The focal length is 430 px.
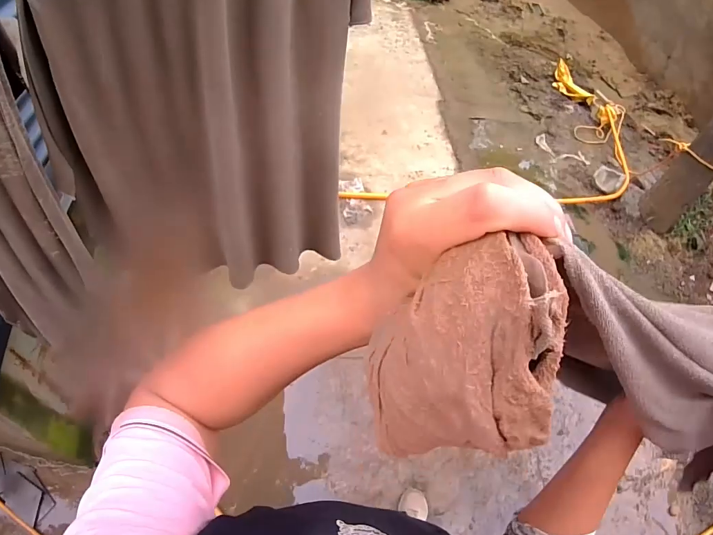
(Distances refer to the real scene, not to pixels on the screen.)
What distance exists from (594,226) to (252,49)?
228.0 cm

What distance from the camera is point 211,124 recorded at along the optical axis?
0.500 m

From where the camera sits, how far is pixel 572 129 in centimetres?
256.2

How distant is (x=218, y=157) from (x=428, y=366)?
47.5 centimetres

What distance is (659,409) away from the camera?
21.6cm

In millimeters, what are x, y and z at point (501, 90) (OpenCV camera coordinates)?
(1056, -1322, 2833)

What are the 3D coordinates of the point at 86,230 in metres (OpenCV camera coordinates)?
(-0.419, -0.050, 0.557)

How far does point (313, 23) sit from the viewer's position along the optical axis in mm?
442

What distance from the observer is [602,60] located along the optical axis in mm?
3422

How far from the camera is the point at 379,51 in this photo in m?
2.997

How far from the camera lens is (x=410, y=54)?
2.975 metres

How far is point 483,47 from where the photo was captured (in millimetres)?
3261

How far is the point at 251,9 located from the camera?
40.2 cm

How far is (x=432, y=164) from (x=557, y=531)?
212.5cm

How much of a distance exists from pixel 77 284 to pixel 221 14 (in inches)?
18.58

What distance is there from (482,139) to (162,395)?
8.609 ft

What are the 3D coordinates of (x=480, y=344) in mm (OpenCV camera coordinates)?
(48, 30, 158)
